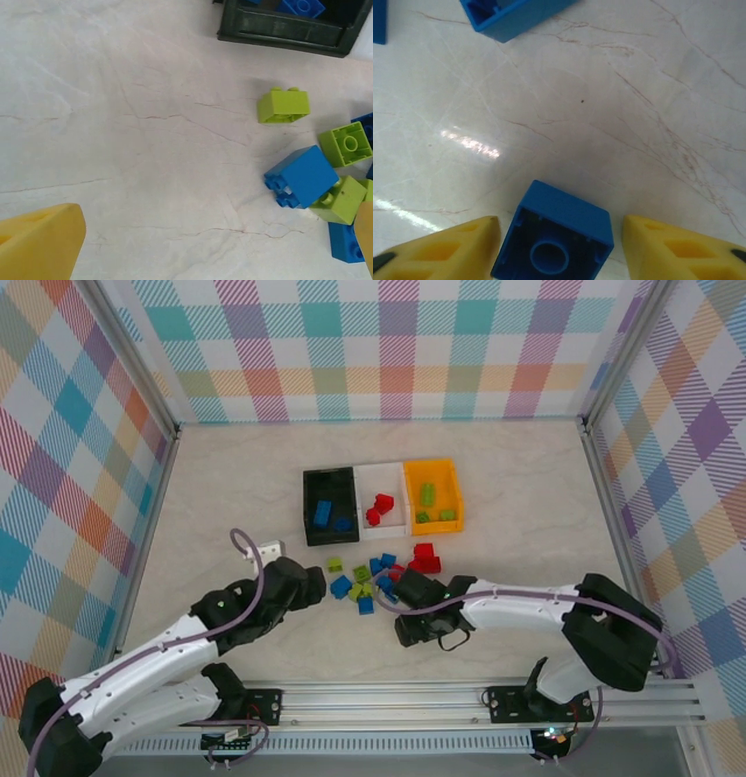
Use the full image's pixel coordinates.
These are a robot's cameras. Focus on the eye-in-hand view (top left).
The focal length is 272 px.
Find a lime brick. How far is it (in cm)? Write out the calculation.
Position in the image: (283, 105)
Edges: (257, 105), (309, 105)
Span in pixels = 309 - 257 = 52 px
Actual span ~ 4.3 cm
Depth = focal length * actual span / span in pixels = 272 * 4.3 / 52 = 22.5 cm
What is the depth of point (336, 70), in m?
0.27
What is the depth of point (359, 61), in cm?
28.1
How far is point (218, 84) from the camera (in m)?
0.24
